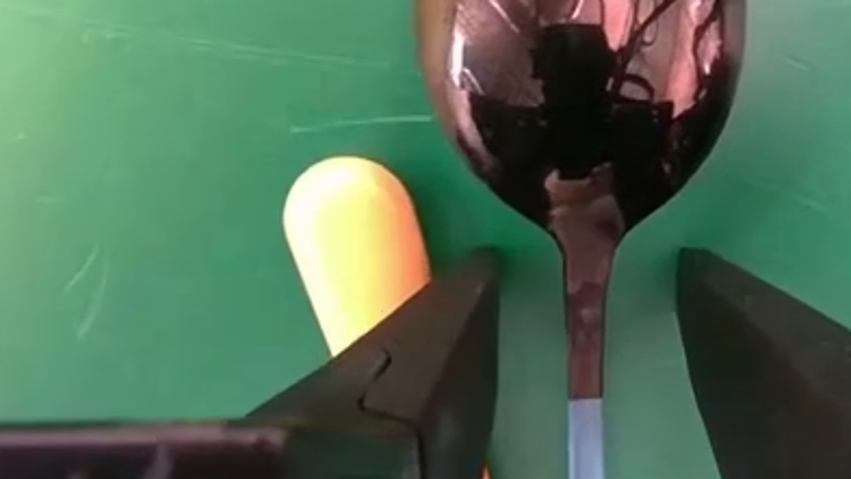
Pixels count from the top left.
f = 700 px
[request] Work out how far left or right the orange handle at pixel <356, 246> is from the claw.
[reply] Estimate: 35 millimetres to the left.
